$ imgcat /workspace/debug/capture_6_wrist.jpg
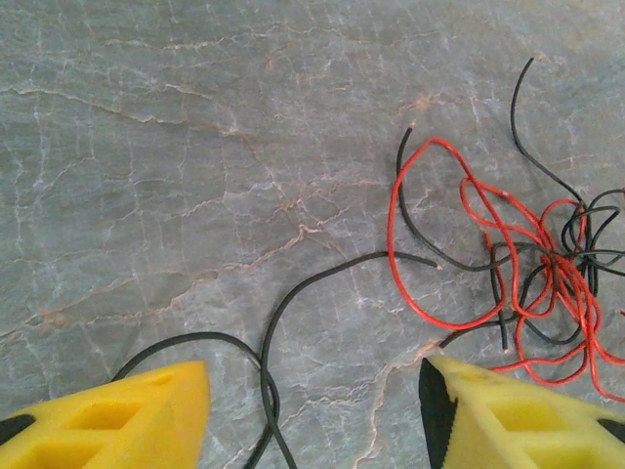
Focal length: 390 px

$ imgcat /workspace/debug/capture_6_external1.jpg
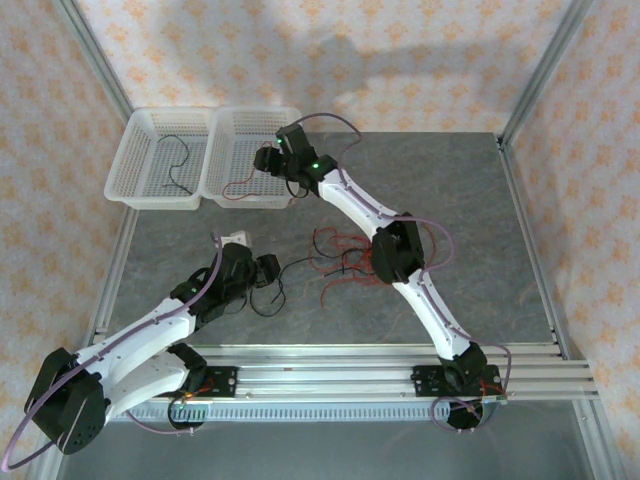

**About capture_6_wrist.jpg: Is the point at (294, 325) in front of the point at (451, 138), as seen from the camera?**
Yes

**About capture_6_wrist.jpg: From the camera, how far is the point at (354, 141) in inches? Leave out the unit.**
9.8

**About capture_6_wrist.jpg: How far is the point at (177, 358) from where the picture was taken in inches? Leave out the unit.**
6.7

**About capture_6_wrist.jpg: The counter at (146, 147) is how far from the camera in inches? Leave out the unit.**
7.3

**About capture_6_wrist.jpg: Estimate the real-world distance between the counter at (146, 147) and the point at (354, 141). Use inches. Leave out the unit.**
5.0

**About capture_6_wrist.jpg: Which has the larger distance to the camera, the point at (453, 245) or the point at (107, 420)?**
point at (453, 245)

